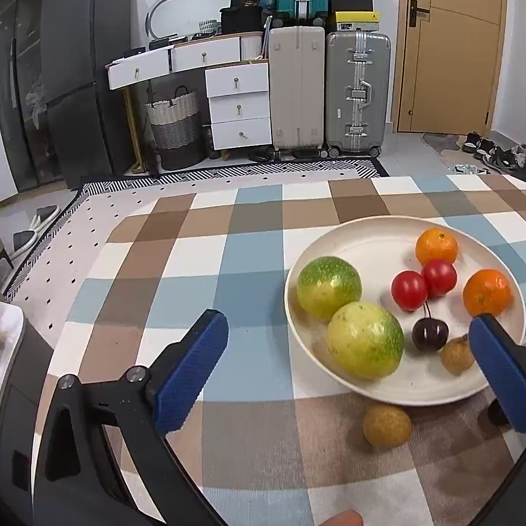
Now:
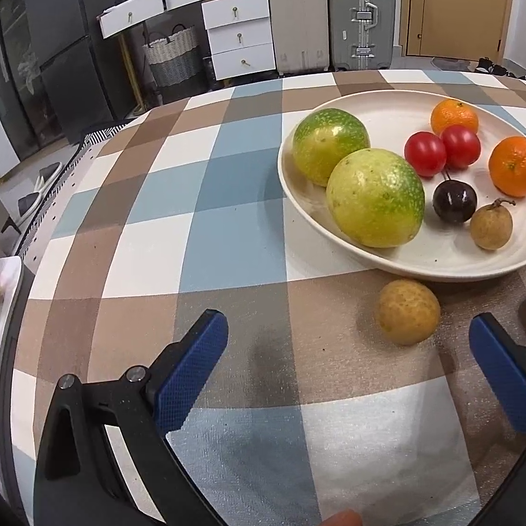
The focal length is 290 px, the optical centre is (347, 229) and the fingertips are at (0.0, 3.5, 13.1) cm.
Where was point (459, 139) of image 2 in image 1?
[438, 272]
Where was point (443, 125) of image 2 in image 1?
[425, 257]
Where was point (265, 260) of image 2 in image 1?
[274, 381]
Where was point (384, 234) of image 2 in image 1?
[370, 373]
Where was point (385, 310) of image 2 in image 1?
[370, 429]
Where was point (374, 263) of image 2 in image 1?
[362, 394]
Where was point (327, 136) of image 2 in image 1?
[327, 289]
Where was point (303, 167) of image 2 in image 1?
[306, 308]
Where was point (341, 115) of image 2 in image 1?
[339, 266]
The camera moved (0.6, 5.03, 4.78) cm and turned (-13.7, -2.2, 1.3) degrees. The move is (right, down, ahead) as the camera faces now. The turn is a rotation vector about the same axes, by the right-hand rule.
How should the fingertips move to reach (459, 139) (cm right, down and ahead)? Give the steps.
In image 1: (438, 272)
Lens distortion: too large to triangulate
Estimated depth ≈ 21.6 cm
Right of the camera ≈ 9.2 cm
Down from the camera ≈ -7.4 cm
From the fingertips = (right, down, depth) - fingertips = (9.2, -7.4, 21.6) - (0.0, 3.5, 13.1) = (9.2, -10.9, 8.5) cm
Would the fingertips close on that exact spot? no
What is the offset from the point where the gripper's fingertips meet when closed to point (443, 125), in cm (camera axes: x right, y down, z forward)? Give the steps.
In image 1: (425, 257)
Lens distortion: too large to triangulate
Estimated depth ≈ 24.1 cm
Right of the camera ≈ 8.7 cm
Down from the camera ≈ -9.4 cm
From the fingertips = (right, down, depth) - fingertips = (8.7, -9.4, 24.1) - (0.0, 3.5, 13.1) = (8.7, -12.9, 11.0) cm
Would the fingertips close on that exact spot? no
